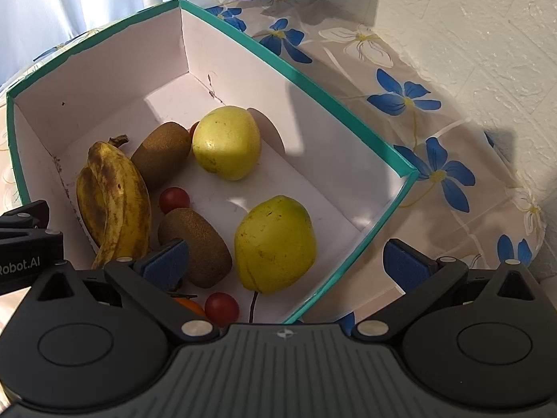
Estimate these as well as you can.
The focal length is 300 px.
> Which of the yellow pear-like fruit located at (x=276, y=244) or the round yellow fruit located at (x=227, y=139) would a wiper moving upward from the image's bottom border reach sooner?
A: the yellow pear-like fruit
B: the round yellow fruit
A
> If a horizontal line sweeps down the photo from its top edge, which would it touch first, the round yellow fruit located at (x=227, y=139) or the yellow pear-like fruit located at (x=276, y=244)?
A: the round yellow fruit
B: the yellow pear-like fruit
A
